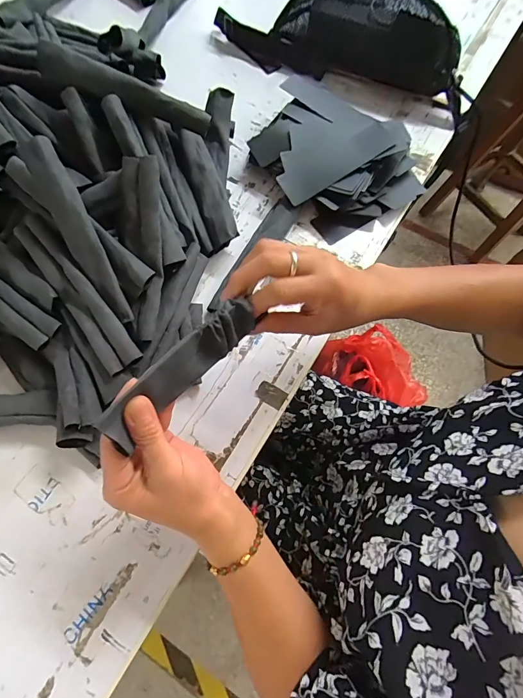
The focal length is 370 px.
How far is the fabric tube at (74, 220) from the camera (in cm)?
36.6
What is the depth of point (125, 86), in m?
0.385
